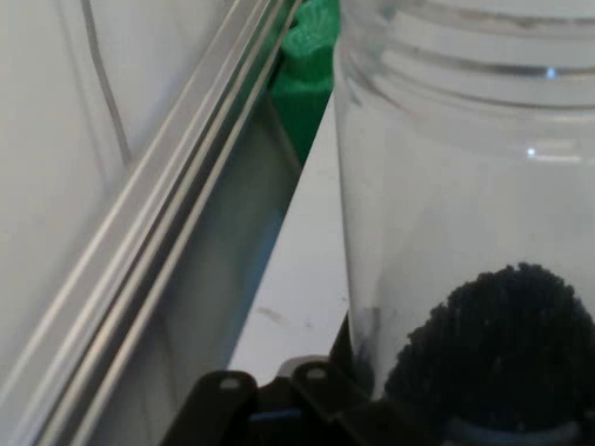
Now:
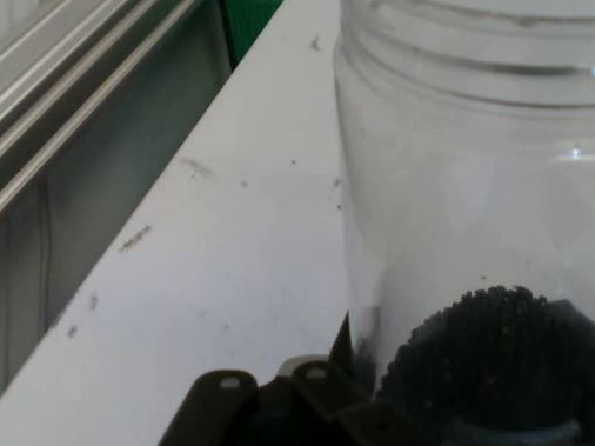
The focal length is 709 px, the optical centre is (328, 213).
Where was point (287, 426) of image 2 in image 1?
moved
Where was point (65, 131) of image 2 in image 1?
[164, 270]
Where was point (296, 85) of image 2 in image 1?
[337, 219]
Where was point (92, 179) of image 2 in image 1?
[190, 280]
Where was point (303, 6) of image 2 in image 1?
[334, 134]
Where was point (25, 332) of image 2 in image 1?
[162, 420]
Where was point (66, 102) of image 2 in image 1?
[160, 249]
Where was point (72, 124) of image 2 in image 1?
[168, 263]
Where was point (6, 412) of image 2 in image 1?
out of view
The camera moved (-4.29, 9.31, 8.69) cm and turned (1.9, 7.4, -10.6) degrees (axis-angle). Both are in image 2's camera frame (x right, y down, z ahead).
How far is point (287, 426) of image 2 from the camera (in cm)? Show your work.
Same point in image 1: it moved, so can't triangulate
Depth ≈ 13.6 cm
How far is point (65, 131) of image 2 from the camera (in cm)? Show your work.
Same point in image 1: (164, 270)
Lens distortion: small
With the camera's turn undone = (164, 270) rotated by (-1.9, -7.4, 10.6) degrees = (54, 255)
Parallax in y = 255 − 131 = 124 px
Pixels from centre = 255 − 213 = 42 px
Depth = (focal length × move down − pixels from centre × move ahead) / parallax = (709 × 9.31 − 42 × 8.69) / 124 = (6600.79 − 364.98) / 124 = 6235.81 / 124 = 50.3 cm
